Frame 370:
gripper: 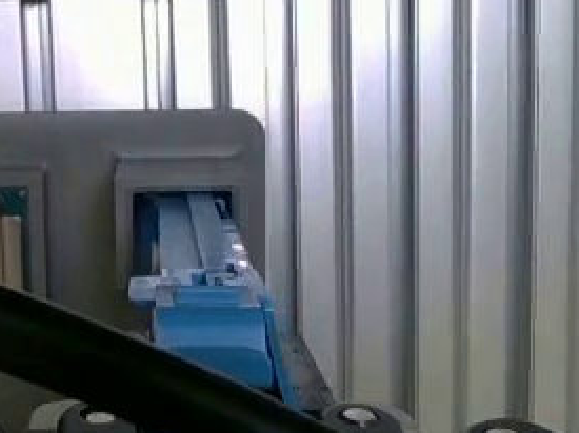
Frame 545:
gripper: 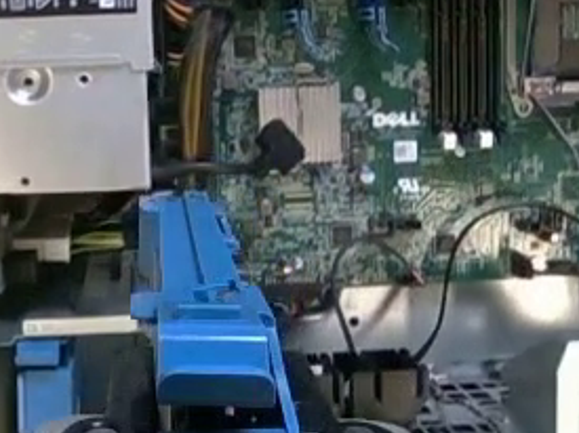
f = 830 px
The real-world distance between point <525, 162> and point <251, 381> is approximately 40.2 cm.
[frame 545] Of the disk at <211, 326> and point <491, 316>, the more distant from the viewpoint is point <491, 316>.
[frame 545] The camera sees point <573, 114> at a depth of 49.5 cm.
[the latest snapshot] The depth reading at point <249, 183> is 46.3 cm.
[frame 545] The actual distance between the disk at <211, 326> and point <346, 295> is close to 36.7 cm.
